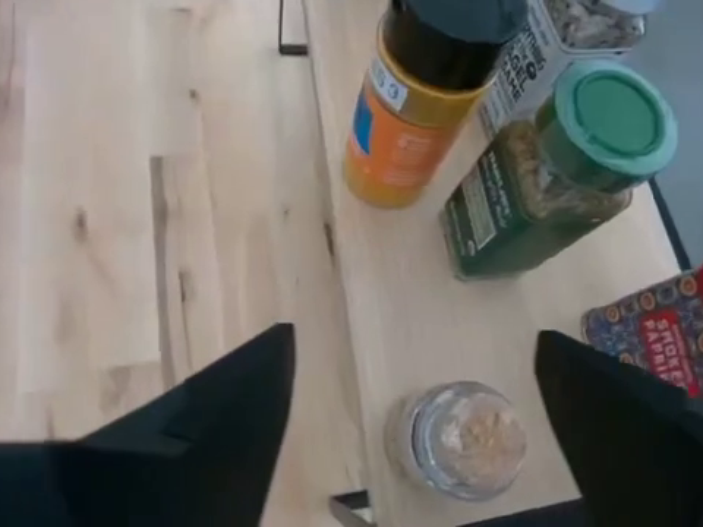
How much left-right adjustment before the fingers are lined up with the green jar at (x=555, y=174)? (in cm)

right: 5.0

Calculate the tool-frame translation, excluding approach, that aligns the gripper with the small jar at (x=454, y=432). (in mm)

right: 16 and down: 50

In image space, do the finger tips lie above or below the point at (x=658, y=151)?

below

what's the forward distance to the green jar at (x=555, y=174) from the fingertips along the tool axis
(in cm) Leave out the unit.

6.4

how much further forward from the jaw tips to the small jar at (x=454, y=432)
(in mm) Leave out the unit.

31

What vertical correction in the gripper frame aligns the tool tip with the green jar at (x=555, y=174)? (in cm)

up: 2.9

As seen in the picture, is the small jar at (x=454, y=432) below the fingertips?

yes

